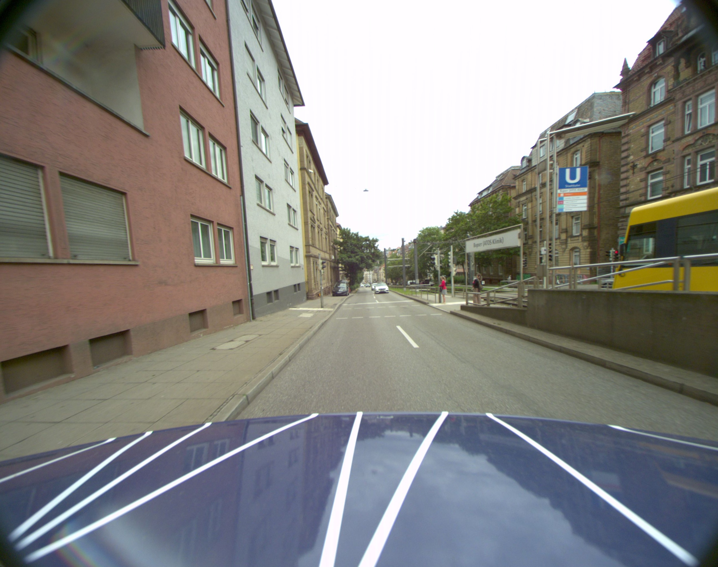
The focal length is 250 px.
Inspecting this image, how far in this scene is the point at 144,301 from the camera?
16.9ft

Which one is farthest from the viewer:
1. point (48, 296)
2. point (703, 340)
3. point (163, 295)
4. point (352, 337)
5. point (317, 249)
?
point (317, 249)

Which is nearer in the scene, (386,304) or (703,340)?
(703,340)

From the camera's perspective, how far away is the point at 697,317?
3345 mm

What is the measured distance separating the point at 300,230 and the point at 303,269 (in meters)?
2.97

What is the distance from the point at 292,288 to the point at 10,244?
12.9 m

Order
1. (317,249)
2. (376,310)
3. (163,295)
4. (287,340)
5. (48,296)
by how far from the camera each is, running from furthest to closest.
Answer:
(317,249), (376,310), (287,340), (163,295), (48,296)

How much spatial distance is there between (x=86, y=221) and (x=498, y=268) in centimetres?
4923

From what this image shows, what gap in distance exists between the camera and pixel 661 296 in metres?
6.36

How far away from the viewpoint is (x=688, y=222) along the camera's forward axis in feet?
19.2

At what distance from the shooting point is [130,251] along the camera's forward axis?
16.1 ft

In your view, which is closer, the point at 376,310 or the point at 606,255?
the point at 376,310

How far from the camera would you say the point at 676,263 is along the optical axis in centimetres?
618

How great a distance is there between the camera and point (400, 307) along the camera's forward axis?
1609cm

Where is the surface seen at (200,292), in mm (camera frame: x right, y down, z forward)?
(-4412, 172, 6956)

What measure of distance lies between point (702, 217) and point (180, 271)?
12.1 meters

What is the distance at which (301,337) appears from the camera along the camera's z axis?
7525 mm

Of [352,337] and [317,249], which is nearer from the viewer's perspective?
[352,337]

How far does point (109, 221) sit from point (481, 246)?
34.6 feet

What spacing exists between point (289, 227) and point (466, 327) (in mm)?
12364

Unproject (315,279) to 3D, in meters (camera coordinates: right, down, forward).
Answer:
(-4.50, -0.71, 25.20)

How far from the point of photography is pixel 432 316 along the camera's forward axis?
11.6 m

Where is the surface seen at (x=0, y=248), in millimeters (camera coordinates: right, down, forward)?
(-4540, -474, 3179)
